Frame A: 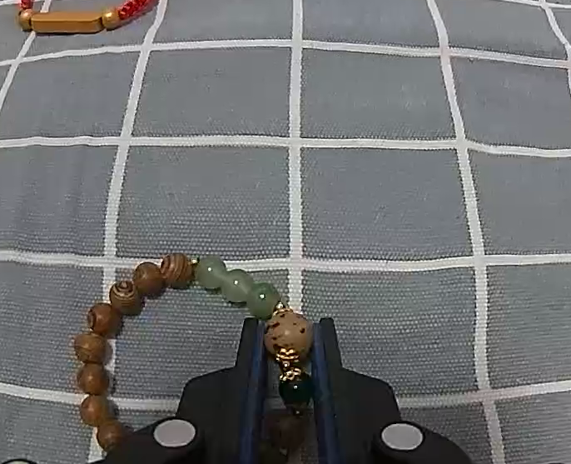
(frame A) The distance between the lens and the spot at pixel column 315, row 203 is 13.6 cm.
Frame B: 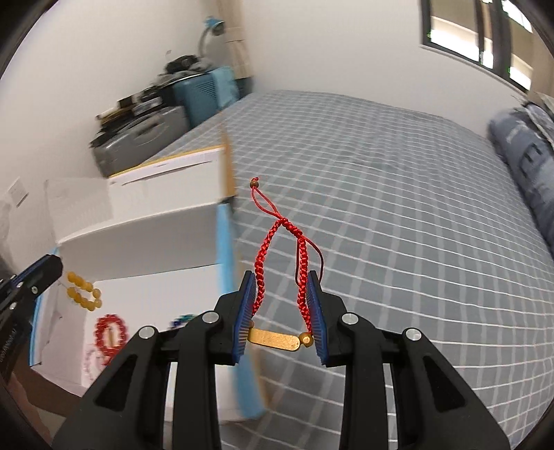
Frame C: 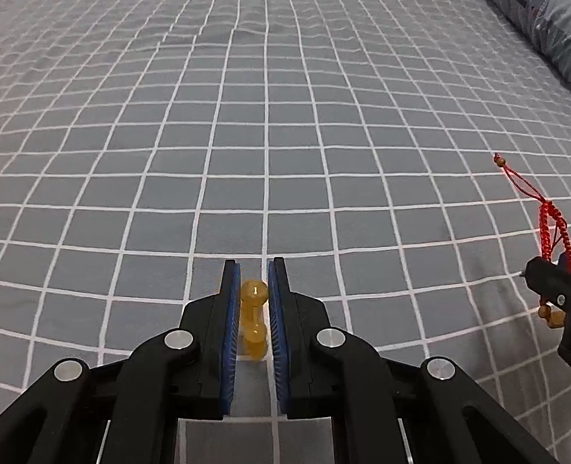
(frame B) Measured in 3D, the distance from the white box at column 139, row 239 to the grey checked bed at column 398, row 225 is 45.1 cm.
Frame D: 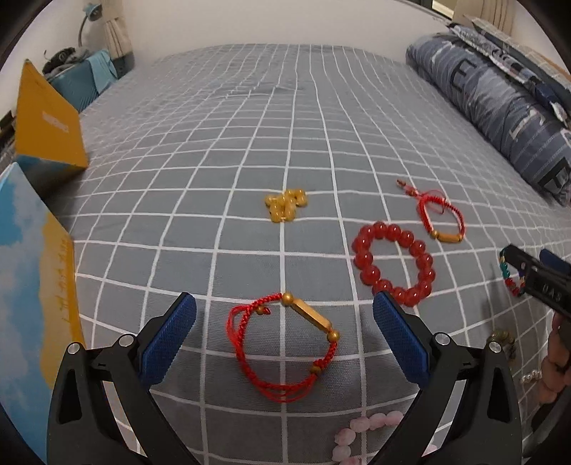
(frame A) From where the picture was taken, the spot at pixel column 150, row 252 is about 12.9 cm away.
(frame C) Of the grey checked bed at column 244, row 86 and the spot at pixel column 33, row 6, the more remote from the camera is the spot at pixel column 33, row 6.
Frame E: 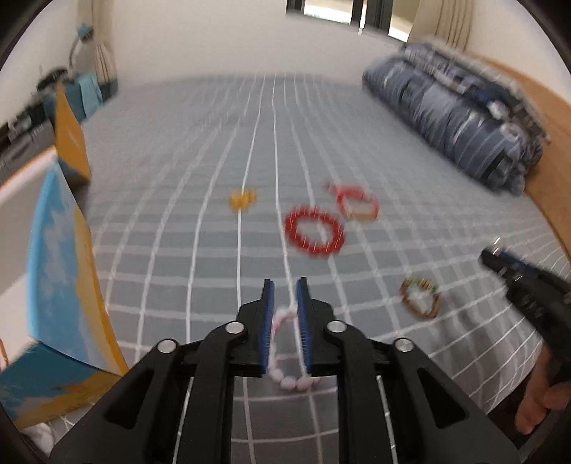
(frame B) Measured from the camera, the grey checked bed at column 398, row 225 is 37.8 cm away.
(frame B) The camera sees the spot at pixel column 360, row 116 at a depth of 80.8 cm.
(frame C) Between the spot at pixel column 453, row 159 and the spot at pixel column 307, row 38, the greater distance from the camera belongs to the spot at pixel column 307, row 38.
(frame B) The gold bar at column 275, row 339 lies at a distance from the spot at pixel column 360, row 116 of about 95.2 cm.
